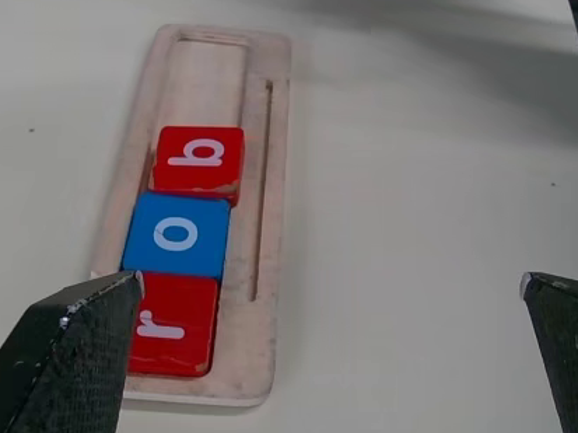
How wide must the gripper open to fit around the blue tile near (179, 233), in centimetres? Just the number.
3.0
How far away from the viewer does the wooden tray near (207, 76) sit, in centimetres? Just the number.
22.3
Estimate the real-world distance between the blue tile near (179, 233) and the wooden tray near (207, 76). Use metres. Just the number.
0.079
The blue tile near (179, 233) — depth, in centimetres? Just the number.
17.8
